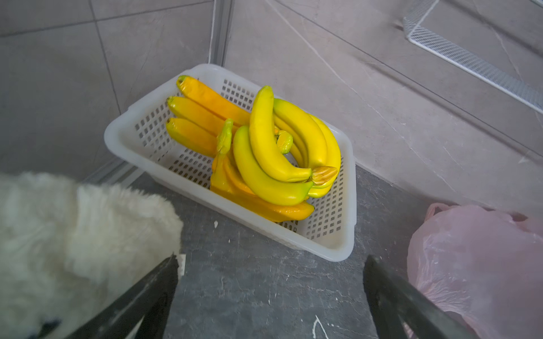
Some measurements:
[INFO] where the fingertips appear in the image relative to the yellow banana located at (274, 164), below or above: Below.
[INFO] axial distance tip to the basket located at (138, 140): 18.2 cm.
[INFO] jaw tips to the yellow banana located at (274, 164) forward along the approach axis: 16.9 cm.
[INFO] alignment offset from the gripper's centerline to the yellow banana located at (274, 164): 0.5 cm right, 3.2 cm down.
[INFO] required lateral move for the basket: Left.
